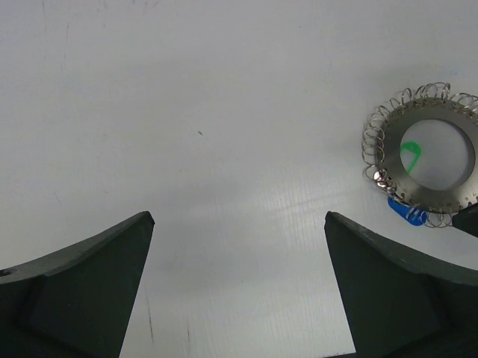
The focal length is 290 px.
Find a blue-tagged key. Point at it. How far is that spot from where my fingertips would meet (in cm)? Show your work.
Where the fingertips would meet: pixel (237, 217), depth ≈ 14.9 cm
Blue-tagged key: pixel (417, 216), depth ≈ 33.0 cm
Forward = object depth - fingertip depth = 33.0 - 14.9 = 18.1 cm
Right of the fingertips ≈ 20.2 cm
Down from the fingertips ≈ 2.0 cm
Distance = √(forward² + right² + down²) = √(18.1² + 20.2² + 2.0²) = 27.2 cm
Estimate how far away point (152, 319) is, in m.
0.32
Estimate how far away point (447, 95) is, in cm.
34.6
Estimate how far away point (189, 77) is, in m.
0.35
